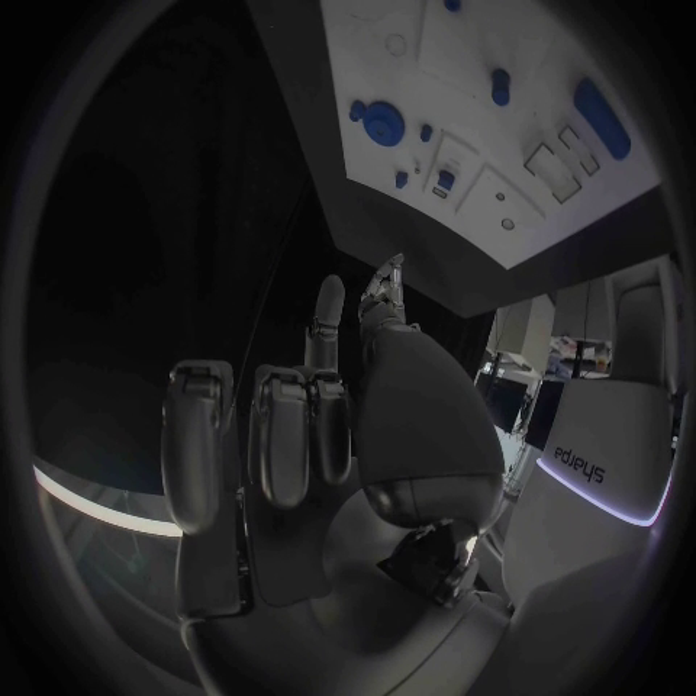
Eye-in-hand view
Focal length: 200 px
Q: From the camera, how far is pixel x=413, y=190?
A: 319 millimetres.
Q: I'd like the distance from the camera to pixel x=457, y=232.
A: 348 millimetres.
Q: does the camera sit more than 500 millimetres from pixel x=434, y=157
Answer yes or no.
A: No.
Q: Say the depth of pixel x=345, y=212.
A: 529 millimetres.
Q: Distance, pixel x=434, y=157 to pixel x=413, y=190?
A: 91 millimetres.
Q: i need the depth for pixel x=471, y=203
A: 256 millimetres.
